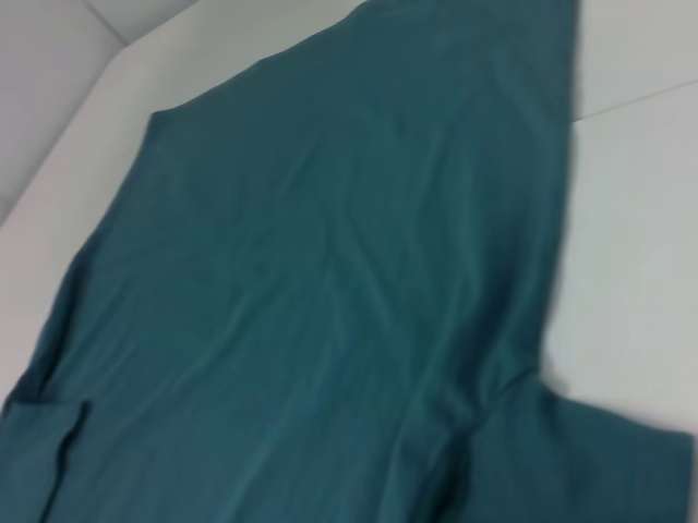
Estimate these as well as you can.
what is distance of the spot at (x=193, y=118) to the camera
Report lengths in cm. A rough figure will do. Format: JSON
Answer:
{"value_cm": 75}
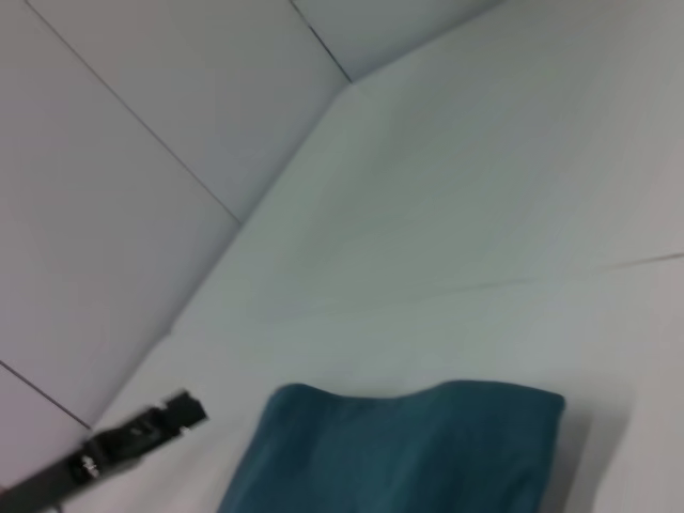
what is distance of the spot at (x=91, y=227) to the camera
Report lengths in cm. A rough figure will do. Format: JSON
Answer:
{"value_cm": 90}
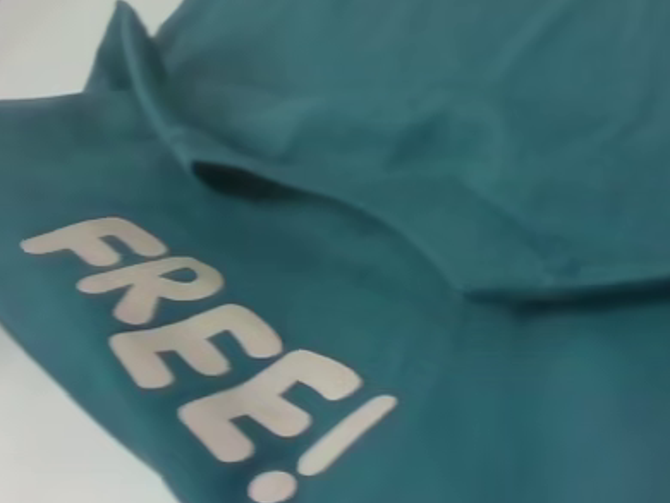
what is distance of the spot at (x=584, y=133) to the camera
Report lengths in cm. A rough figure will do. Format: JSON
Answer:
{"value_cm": 36}
